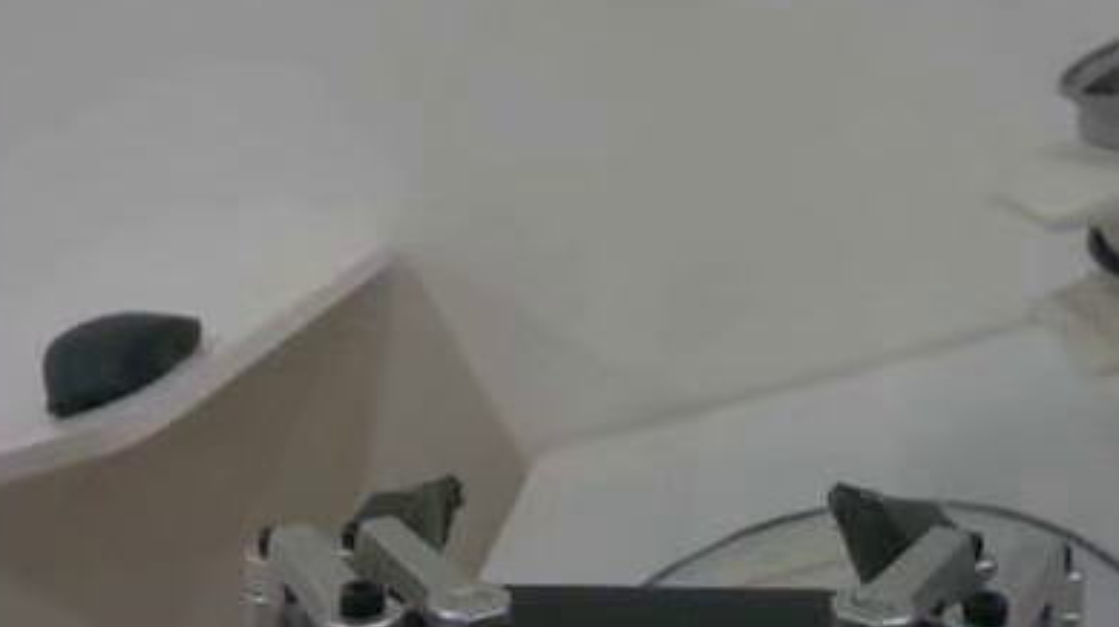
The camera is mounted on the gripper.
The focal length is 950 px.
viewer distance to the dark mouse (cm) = 52.8
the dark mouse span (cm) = 8.9
